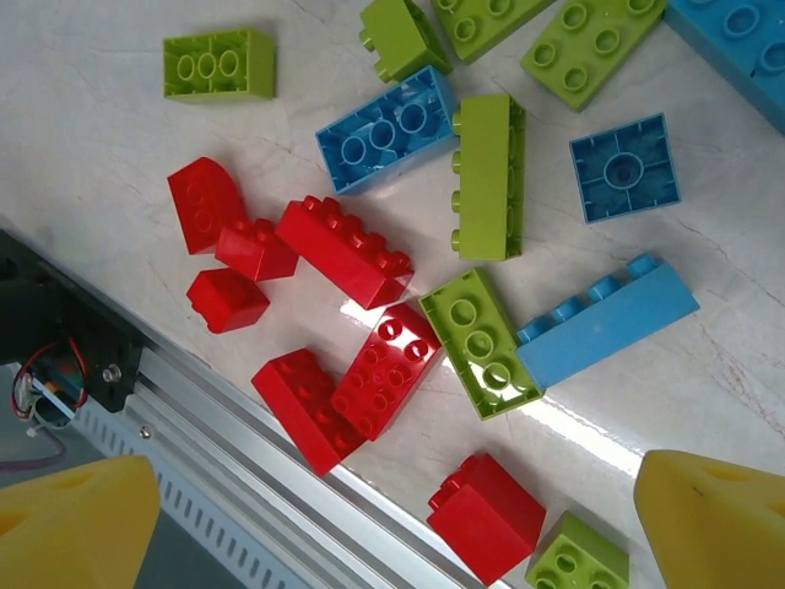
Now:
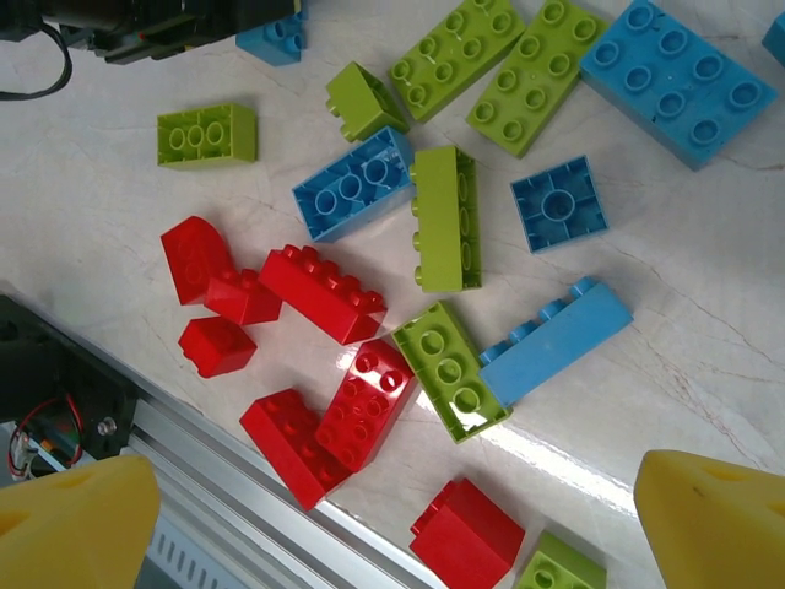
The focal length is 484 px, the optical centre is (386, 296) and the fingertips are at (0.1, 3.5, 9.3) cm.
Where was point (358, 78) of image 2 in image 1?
[400, 5]
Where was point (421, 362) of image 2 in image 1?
[449, 332]
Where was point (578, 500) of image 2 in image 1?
[605, 484]
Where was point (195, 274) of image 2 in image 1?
[205, 221]
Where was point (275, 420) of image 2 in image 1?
[289, 382]
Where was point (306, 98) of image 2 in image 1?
[333, 27]
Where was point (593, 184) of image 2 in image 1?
[667, 149]
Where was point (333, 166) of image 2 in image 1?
[363, 109]
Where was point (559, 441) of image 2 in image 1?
[592, 424]
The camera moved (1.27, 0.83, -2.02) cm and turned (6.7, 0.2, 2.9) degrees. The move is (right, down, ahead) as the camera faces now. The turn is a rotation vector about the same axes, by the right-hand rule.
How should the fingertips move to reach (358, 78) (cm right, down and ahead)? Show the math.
Match in image 1: (400, 5)
Lens distortion: small
With the camera's turn undone = (400, 5) rotated by (-6.7, -0.2, -2.9) degrees = (385, 77)
Disparity in x = 385 − 358 = 27 px
Pixels from centre = 385 − 386 = -1 px
Depth = (focal length × move right − pixels from centre × move ahead) / disparity = (484 × 1.27 − (-1) × (-2.02)) / 27 = (614.68 − 2.02) / 27 = 612.66 / 27 = 22.7 cm
Right of the camera = (x − centre x) × depth / focal length = (358 − 386) × 22.7 / 484 = -1.3 cm
Down from the camera = (y − centre y) × depth / focal length = (78 − 296) × 22.7 / 484 = -10.2 cm
From the fingertips = (right, down, depth) − fingertips = (-1.3, -10.2, 22.7) − (0.1, 3.5, 9.3) = (-1.4, -13.7, 13.4) cm
Is that point where the fingertips would close? no
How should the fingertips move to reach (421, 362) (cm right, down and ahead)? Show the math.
Match in image 1: (449, 332)
Lens distortion: small
With the camera's turn undone = (449, 332) rotated by (-6.7, -0.2, -2.9) degrees = (451, 386)
Disparity in x = 451 − 421 = 30 px
Pixels from centre = 451 − 386 = 65 px
Depth = (focal length × move right − pixels from centre × move ahead) / disparity = (484 × 1.27 − 65 × (-2.02)) / 30 = (614.68 − (-131.3)) / 30 = 745.98 / 30 = 24.9 cm
Right of the camera = (x − centre x) × depth / focal length = (421 − 386) × 24.9 / 484 = 1.8 cm
Down from the camera = (y − centre y) × depth / focal length = (362 − 296) × 24.9 / 484 = 3.4 cm
From the fingertips = (right, down, depth) − fingertips = (1.8, 3.4, 24.9) − (0.1, 3.5, 9.3) = (1.7, -0.1, 15.6) cm
Is that point where the fingertips would close? no
